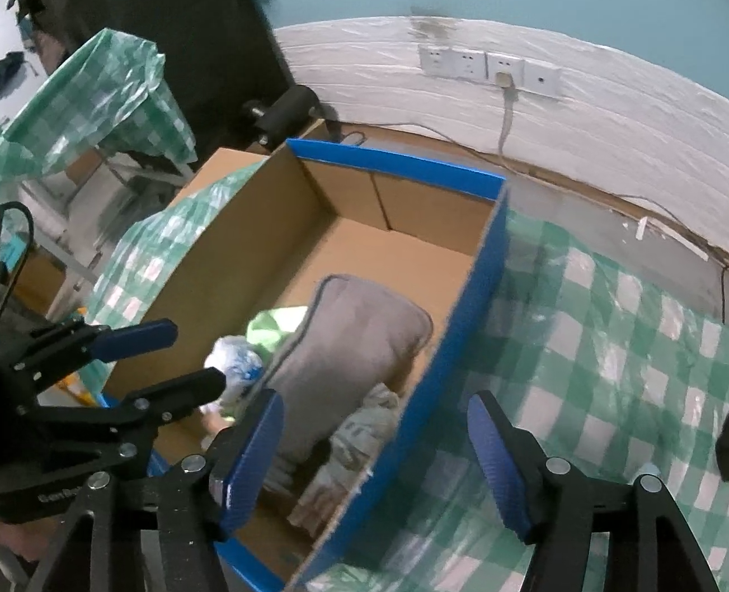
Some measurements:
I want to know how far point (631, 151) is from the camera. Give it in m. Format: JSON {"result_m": 0.555}
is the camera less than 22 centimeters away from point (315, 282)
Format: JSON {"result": false}
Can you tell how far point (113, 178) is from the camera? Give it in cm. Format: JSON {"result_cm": 162.2}
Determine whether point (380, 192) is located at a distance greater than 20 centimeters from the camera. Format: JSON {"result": true}
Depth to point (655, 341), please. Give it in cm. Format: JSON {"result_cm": 22.8}
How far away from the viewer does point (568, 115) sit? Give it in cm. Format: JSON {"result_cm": 60.3}
